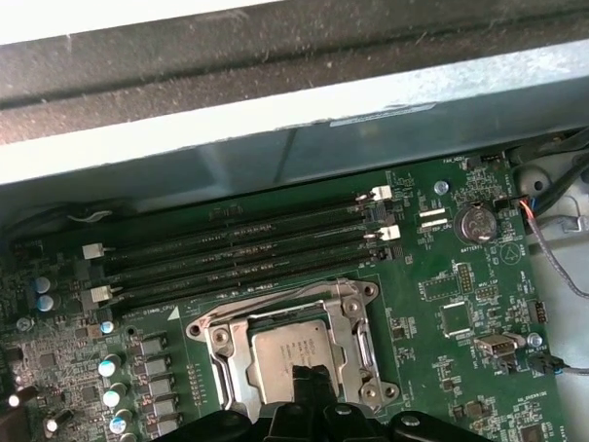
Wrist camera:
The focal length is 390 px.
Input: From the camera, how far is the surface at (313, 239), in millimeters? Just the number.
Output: 204
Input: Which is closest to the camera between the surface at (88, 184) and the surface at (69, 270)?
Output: surface at (88, 184)
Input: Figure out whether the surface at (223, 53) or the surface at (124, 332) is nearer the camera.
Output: surface at (223, 53)
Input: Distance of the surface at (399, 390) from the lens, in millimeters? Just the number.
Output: 207
